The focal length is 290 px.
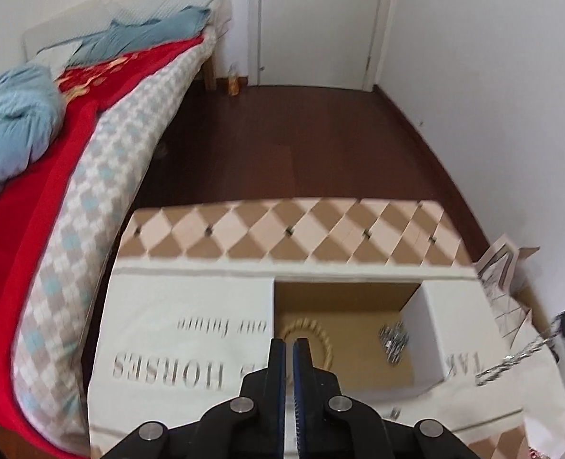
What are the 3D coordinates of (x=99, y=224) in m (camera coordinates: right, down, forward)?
(-0.325, -0.020, 0.448)

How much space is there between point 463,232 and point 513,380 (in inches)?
36.94

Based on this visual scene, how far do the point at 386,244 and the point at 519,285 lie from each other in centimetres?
67.3

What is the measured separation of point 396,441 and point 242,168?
126.9cm

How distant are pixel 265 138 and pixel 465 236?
3.450 ft

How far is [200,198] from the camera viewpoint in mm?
1128

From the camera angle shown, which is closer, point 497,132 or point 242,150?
point 497,132

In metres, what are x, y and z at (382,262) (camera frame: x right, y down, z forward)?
(0.146, 0.045, 0.407)

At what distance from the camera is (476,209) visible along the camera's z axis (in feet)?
3.386

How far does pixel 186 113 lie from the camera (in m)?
1.656

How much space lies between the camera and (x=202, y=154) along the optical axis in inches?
52.91

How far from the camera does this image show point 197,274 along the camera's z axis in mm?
379

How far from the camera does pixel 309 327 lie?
1.089 ft

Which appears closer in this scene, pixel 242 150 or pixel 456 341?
pixel 456 341

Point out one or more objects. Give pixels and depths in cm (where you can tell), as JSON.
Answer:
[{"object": "tabletop", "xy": [285, 233], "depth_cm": 43.3}, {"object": "silver chain", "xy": [518, 356]}, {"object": "box", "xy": [347, 328], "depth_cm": 33.5}]

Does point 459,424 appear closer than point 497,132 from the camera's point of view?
Yes

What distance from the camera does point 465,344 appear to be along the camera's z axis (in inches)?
12.57

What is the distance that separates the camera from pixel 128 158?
22.89 inches
